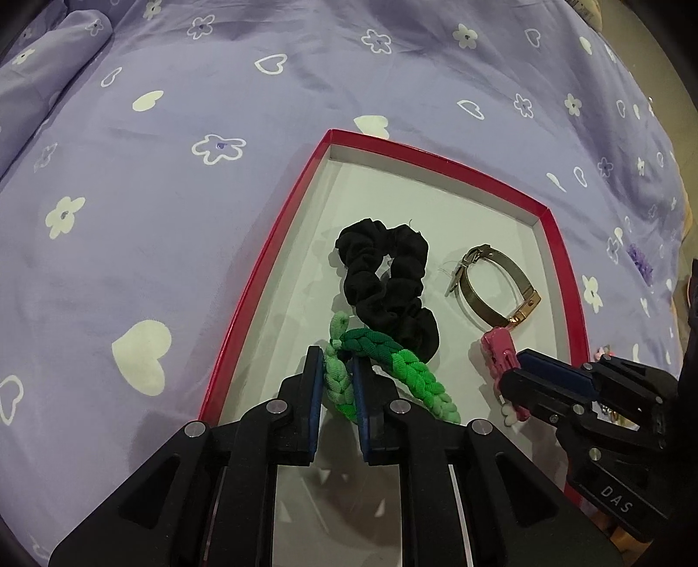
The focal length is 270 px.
> Taking the surface at (169, 208) as the reference, how far behind it is the surface at (446, 142) in depth?
8.2 cm
> What's the distance to the surface at (386, 362) from the camera position?
10.4 cm
> what's the real distance the surface at (365, 166) to the surface at (446, 142)
10.3 cm
> Report the point-to-point distance between the surface at (386, 362) and the surface at (169, 208).
15.6 cm
> Find which of the surface at (261, 162) and the surface at (235, 234) lies farther from the camera.
the surface at (261, 162)
> What distance separates the surface at (404, 447) from the camera?
6.4 cm
